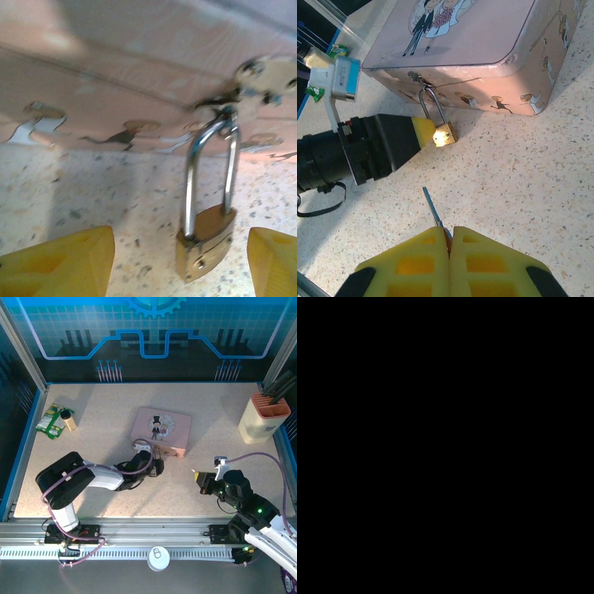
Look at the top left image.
Which way, and how far, should the hand shift sideways to be centered on the hasp at (268,75) in cm?
Answer:
About 2.3 cm to the right.
